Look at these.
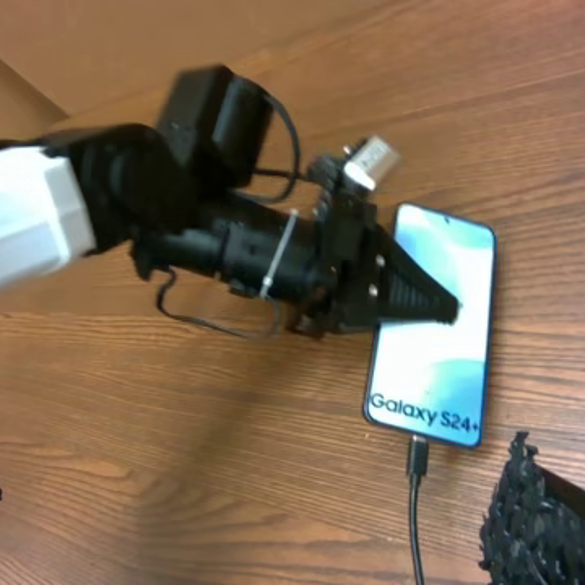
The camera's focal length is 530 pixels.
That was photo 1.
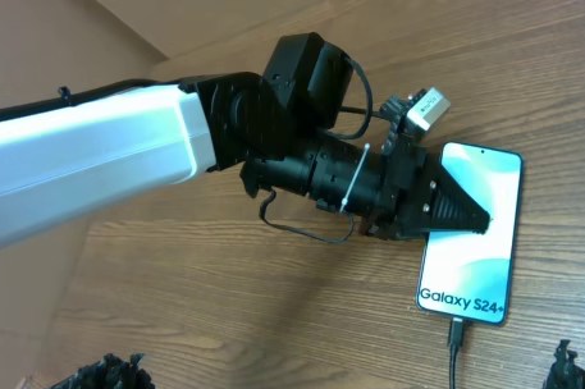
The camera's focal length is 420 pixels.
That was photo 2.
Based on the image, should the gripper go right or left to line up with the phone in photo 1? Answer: Right
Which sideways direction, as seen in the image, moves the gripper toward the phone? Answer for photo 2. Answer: Right
